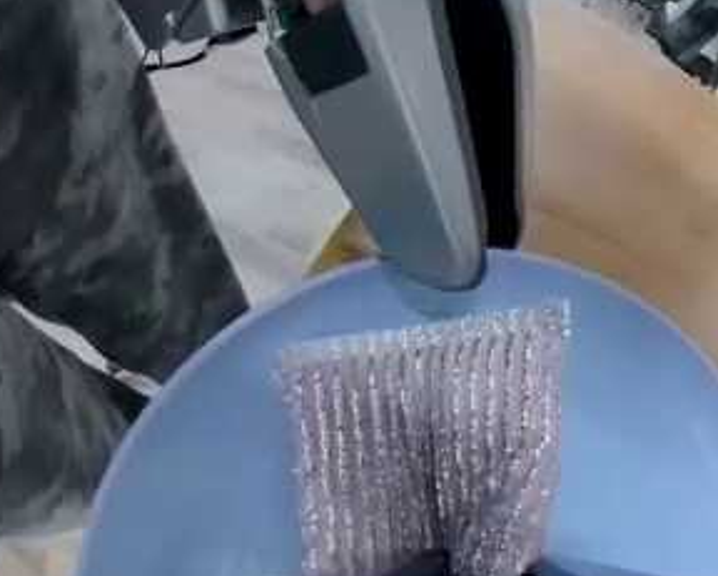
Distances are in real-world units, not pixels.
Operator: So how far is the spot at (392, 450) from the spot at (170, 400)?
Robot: 6.6 cm.
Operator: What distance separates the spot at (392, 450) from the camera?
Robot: 11.3 cm.
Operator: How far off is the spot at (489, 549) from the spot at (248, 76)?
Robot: 169.5 cm.
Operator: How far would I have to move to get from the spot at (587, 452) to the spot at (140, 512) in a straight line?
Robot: 15.0 cm.
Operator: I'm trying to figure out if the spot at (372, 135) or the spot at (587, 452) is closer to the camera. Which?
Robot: The spot at (372, 135).
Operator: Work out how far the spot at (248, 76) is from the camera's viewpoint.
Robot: 145.0 cm.
